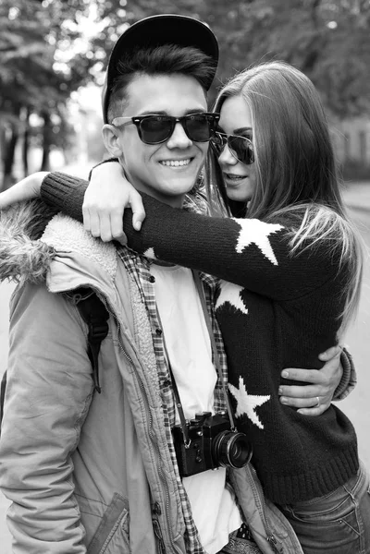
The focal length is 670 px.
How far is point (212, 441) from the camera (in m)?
1.958
